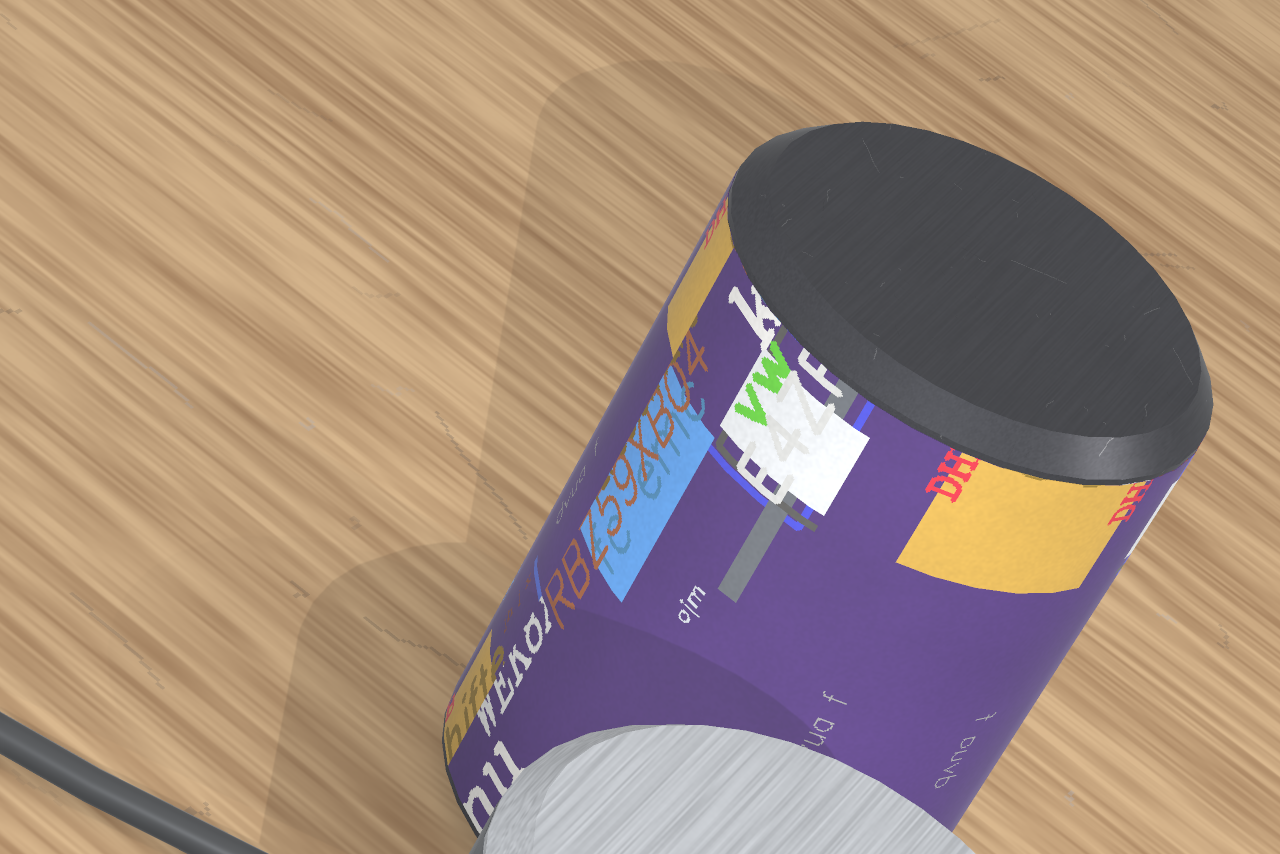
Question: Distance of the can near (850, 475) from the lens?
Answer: About 62.2 centimetres.

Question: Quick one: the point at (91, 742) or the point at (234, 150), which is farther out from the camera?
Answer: The point at (234, 150).

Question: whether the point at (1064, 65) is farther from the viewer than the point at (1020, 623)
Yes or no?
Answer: Yes.

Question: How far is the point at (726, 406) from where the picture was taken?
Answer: About 63.0 centimetres.

